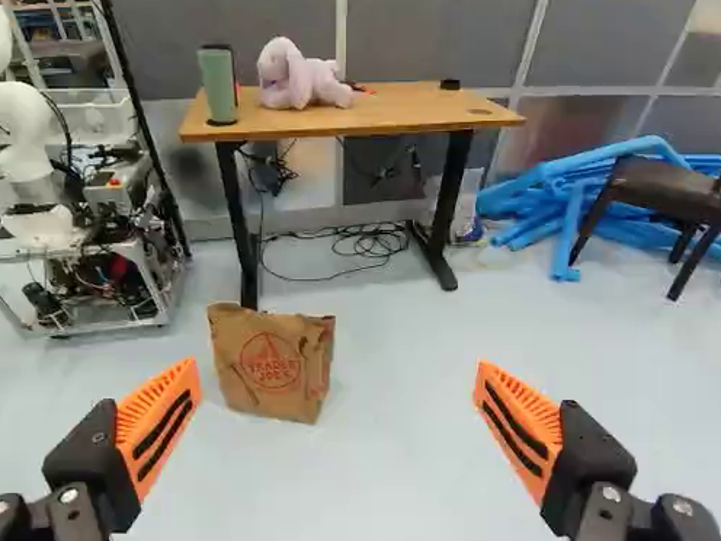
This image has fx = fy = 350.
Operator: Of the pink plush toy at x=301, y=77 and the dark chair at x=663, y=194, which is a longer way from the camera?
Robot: The dark chair
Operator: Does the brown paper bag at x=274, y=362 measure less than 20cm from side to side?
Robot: No
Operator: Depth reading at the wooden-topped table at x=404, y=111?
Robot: 113.8cm
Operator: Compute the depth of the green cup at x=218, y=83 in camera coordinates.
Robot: 98.0cm
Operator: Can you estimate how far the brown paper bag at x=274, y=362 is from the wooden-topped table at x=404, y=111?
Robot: 91.0cm
